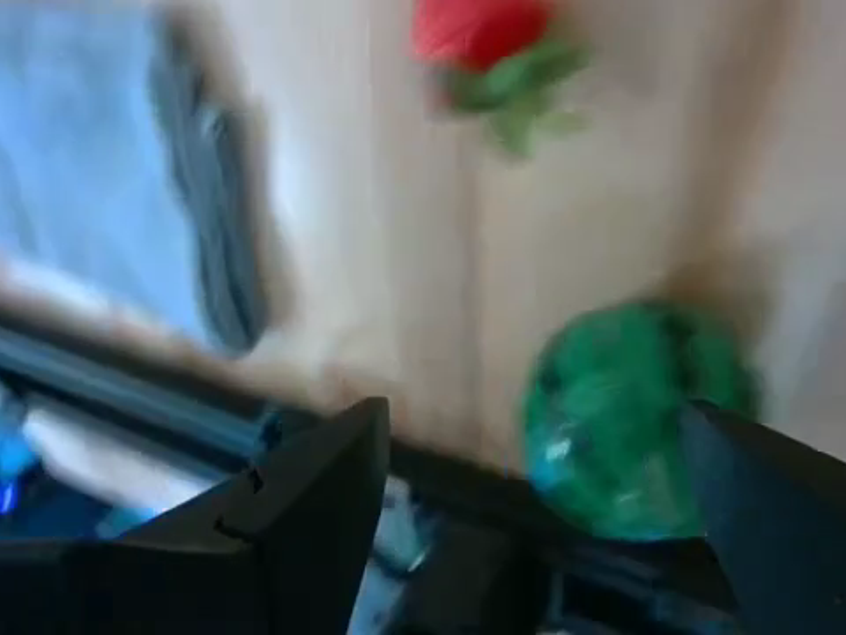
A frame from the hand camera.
how far away is the grey-blue cloth at pixel [78, 170] from the camera in this shot
(in inches) No need to be exact.
9
What is the two-direction offset between the gripper axis and the grey-blue cloth at pixel [78, 170]? (in inches) No need to be exact. Positive means right and down.
[-7, -1]
